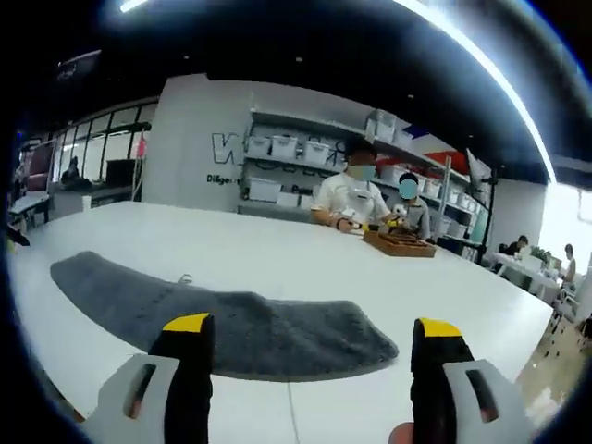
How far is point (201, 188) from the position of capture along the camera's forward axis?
102.02 inches

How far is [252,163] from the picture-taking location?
8.718ft

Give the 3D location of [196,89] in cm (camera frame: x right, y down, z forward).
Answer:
(-172.4, -223.2, 212.2)

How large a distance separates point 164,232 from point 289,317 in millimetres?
599

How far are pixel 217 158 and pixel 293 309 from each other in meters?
2.83

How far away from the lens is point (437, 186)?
8.629 ft

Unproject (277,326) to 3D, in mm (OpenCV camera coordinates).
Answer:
(-44, 146, 272)

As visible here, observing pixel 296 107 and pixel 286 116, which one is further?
pixel 296 107

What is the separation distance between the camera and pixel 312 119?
2.10 metres

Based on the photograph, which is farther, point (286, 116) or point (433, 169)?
point (433, 169)

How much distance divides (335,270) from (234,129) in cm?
276.2

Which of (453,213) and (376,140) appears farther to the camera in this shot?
(453,213)

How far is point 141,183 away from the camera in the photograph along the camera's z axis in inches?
87.32

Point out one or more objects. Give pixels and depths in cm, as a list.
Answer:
- towel (231, 319): 26.8 cm

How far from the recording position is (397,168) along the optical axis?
2.42m

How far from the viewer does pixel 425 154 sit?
3.17 m

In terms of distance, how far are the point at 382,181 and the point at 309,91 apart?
183.0 cm

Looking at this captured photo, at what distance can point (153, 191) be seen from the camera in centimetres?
230.1
